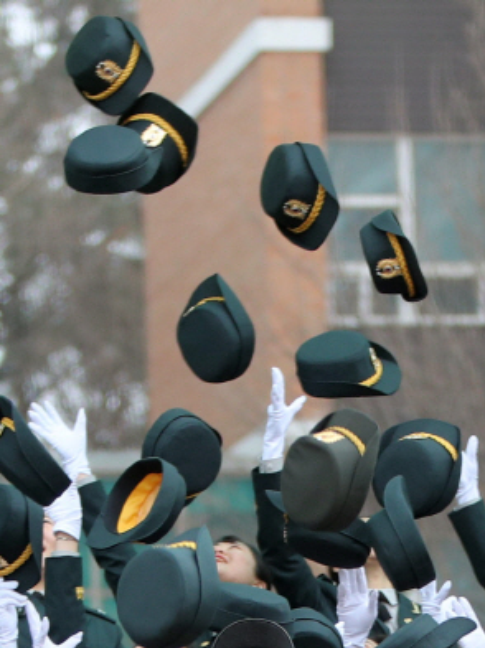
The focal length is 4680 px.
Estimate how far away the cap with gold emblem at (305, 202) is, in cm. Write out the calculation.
Endpoints: (301, 141), (301, 247)
True span: about 36.0 cm
Apparent span = 247 - 141 = 106 px
Distance = focal length * true span / apparent span = 4680 * 36.0 / 106 = 1589.4 cm
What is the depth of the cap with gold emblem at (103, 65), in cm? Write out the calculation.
Endpoints: (136, 28), (82, 96)
True span: about 29.2 cm
Apparent span = sqrt((136 - 82)^2 + (96 - 28)^2) = 87 px
Distance = focal length * true span / apparent span = 4680 * 29.2 / 87 = 1570.8 cm
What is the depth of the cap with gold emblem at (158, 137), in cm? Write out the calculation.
Endpoints: (154, 93), (154, 193)
True span: about 33.7 cm
Apparent span = 193 - 93 = 100 px
Distance = focal length * true span / apparent span = 4680 * 33.7 / 100 = 1577.2 cm
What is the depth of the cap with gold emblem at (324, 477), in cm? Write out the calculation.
Endpoints: (336, 410), (335, 531)
True span: about 33.8 cm
Apparent span = sqrt((336 - 335)^2 + (531 - 410)^2) = 121 px
Distance = focal length * true span / apparent span = 4680 * 33.8 / 121 = 1307.3 cm
